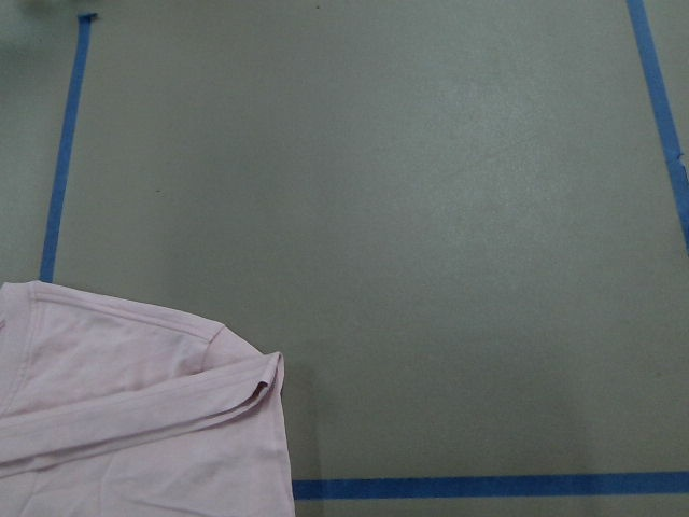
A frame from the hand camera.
Operator: Tell me how far it is between point (666,239) and point (141,233).
[1] 32.1 cm
[2] 64.1 cm
[3] 16.1 cm
Robot: [1]
Operator: Please tell me the depth of point (466,148) as seen from the camera.
[1] 111.7 cm
[2] 59.5 cm
[3] 31.7 cm
Robot: [3]
Operator: Which is closest to the camera between point (403,413) and point (141,233)?
[1] point (403,413)
[2] point (141,233)
Robot: [1]
Operator: What's the distance to point (389,21) from the camera position?
[1] 35.6 cm
[2] 305.4 cm
[3] 149.1 cm
[4] 72.8 cm
Robot: [1]
Operator: How far from the camera would you say point (100,58) is?
[1] 244.4 cm
[2] 38.1 cm
[3] 70.8 cm
[4] 131.5 cm
Robot: [2]
Operator: Work out how far point (666,239) is from the camera's viewpoint.
[1] 15.0 cm
[2] 28.2 cm
Robot: [2]
Operator: Depth reading at point (587,53)?
[1] 32.6 cm
[2] 10.7 cm
[3] 6.1 cm
[4] 18.7 cm
Robot: [1]
